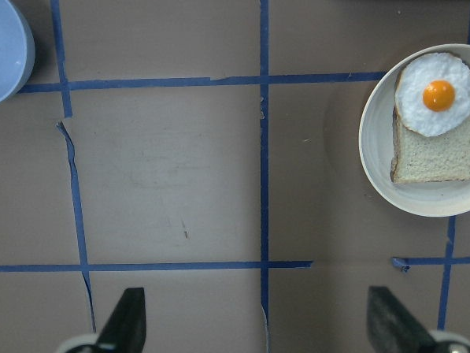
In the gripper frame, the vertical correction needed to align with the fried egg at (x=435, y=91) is 114 mm up.
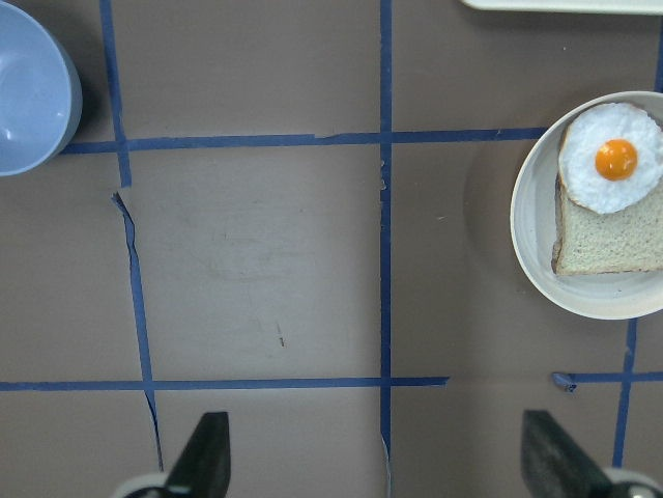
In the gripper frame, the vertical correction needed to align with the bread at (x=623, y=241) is 37 mm up.
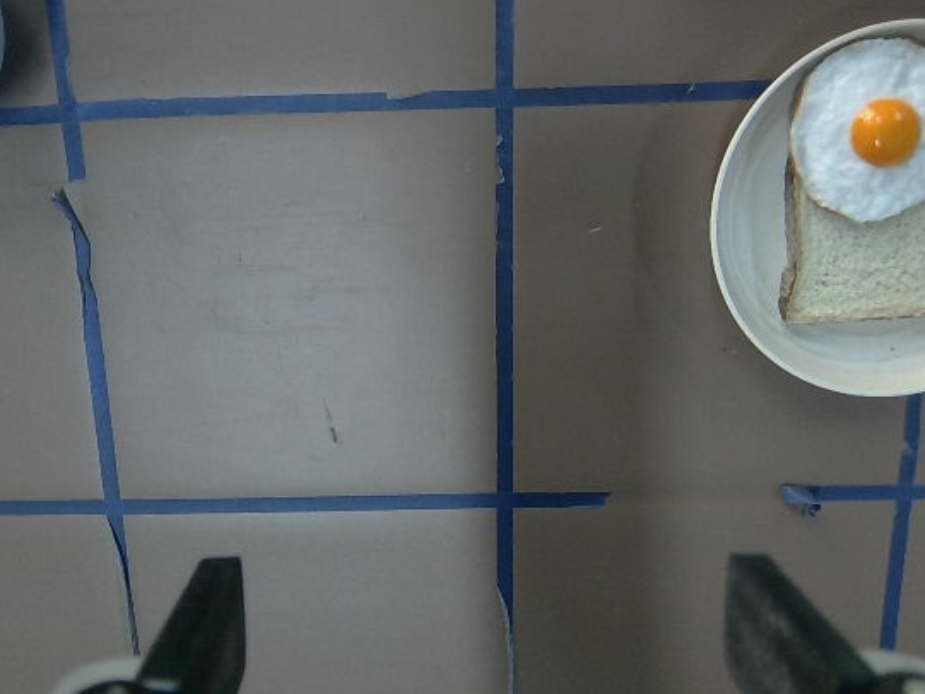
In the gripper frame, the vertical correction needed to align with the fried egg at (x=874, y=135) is 111 mm up.
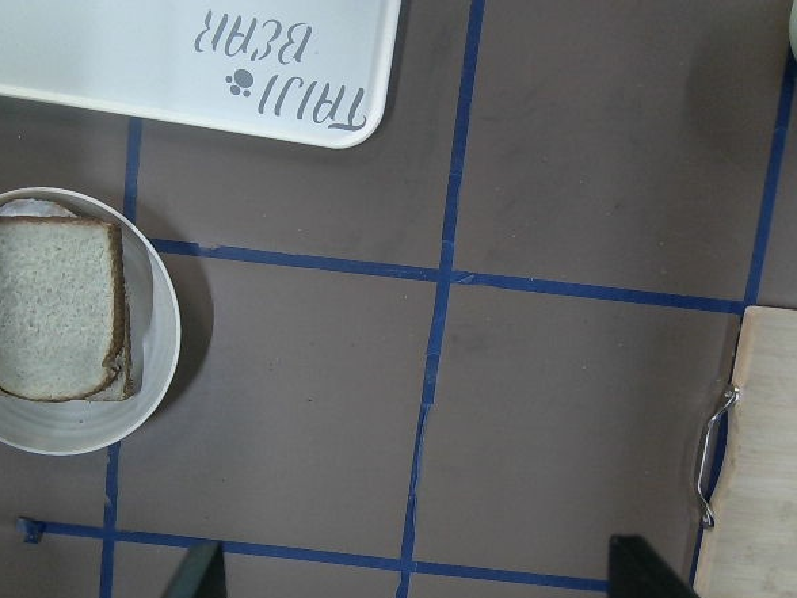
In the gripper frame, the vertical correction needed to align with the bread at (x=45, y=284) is 61 mm up.
